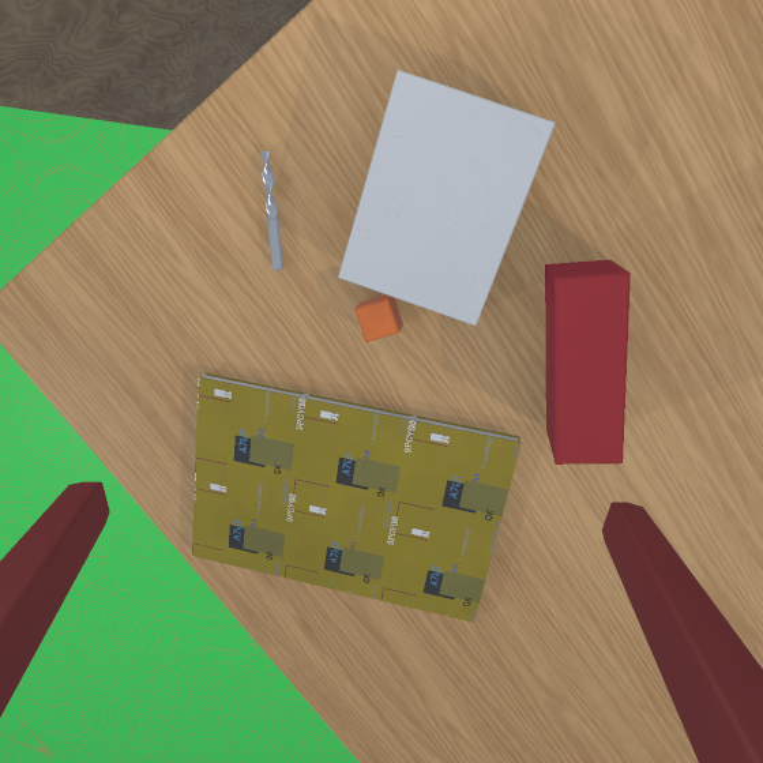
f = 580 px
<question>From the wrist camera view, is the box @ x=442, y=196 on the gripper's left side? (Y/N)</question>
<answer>N</answer>
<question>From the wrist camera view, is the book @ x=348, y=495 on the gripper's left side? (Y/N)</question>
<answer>Y</answer>
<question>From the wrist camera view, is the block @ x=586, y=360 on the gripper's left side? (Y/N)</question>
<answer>N</answer>
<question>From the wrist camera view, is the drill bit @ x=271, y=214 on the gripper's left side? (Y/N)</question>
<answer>Y</answer>
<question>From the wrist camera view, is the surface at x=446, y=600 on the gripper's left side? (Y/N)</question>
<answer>N</answer>
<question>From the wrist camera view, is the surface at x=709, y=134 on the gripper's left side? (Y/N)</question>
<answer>N</answer>
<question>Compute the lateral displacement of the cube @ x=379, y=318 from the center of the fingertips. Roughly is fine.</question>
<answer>right by 3 mm</answer>
